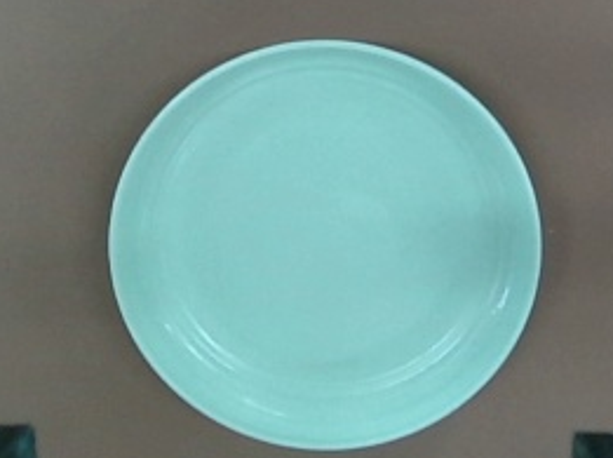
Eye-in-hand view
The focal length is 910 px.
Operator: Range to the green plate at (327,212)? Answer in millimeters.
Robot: 438 millimeters
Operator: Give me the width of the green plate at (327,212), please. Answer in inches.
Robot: 7.8 inches
